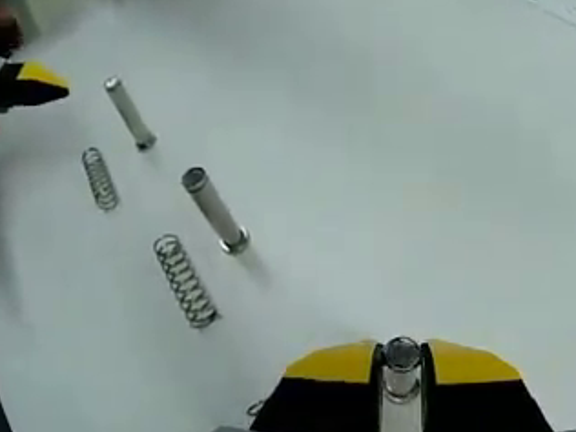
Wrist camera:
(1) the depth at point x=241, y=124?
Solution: 25.7 cm
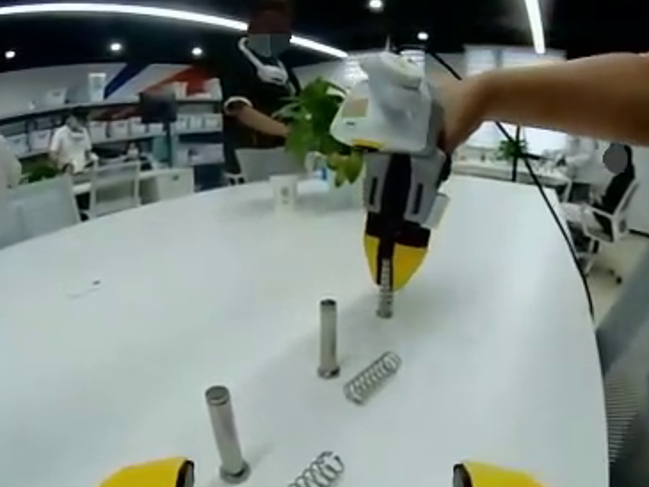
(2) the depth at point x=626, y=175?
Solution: 253.6 cm
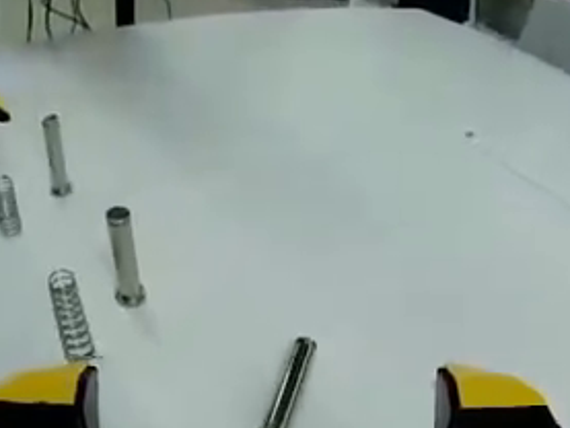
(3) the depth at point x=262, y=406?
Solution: 18.4 cm
